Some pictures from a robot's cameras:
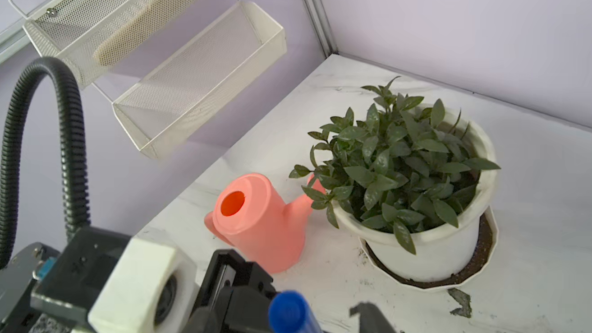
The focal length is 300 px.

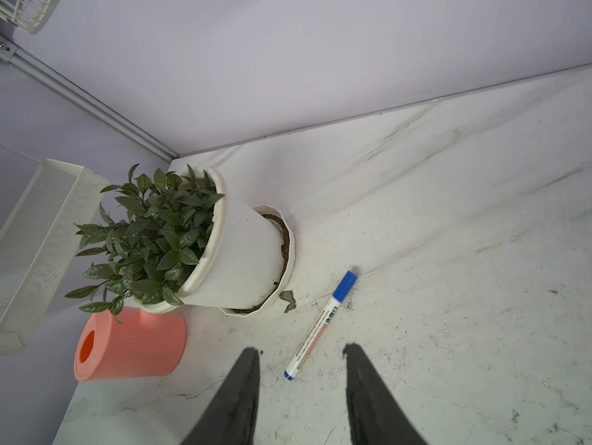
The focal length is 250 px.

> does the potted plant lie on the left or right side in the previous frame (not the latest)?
right
